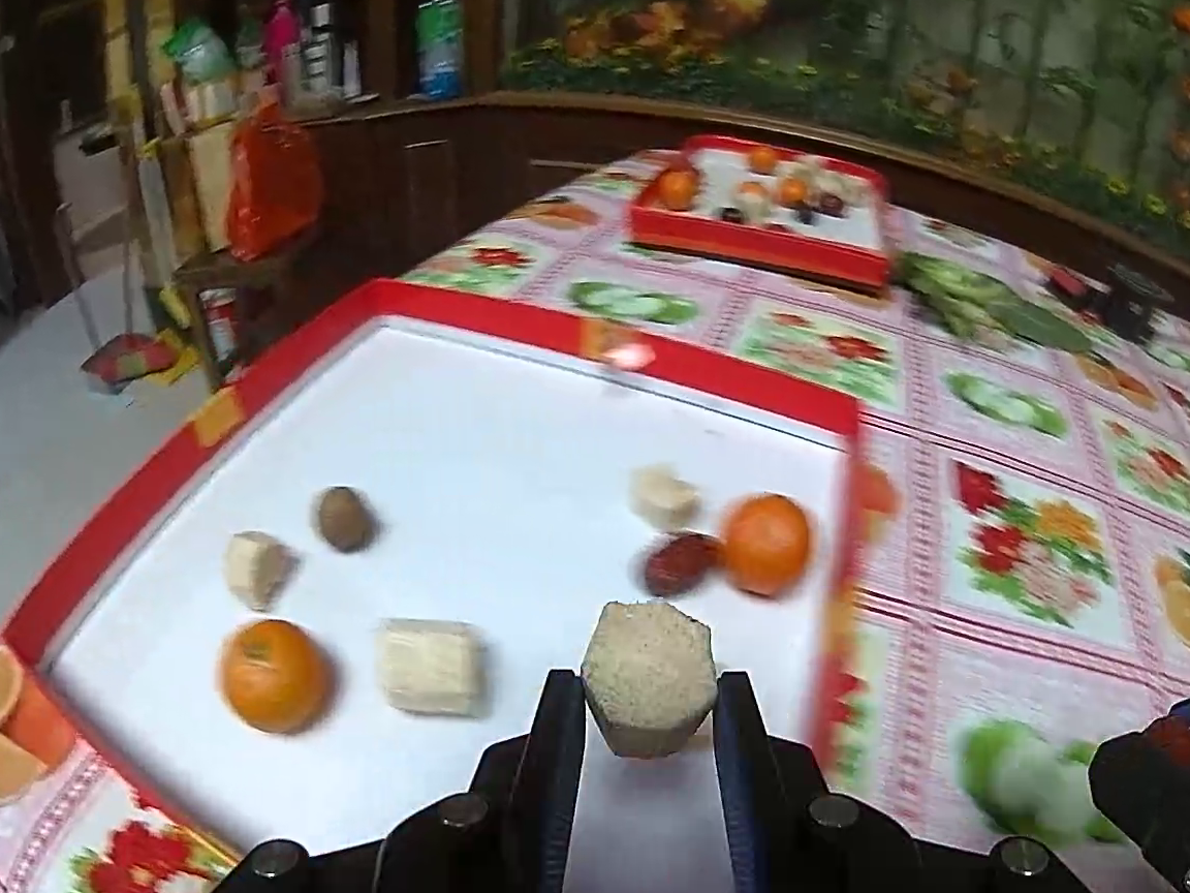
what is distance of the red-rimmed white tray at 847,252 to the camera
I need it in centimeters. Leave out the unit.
40.8

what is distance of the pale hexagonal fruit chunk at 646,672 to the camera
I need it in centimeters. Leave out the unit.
11.4

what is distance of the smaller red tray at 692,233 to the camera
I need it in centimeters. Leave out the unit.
43.1

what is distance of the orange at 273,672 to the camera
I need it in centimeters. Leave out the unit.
14.7

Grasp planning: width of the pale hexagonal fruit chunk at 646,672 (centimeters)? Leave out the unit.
2.5

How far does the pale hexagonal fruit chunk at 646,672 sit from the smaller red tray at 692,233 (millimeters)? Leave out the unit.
398

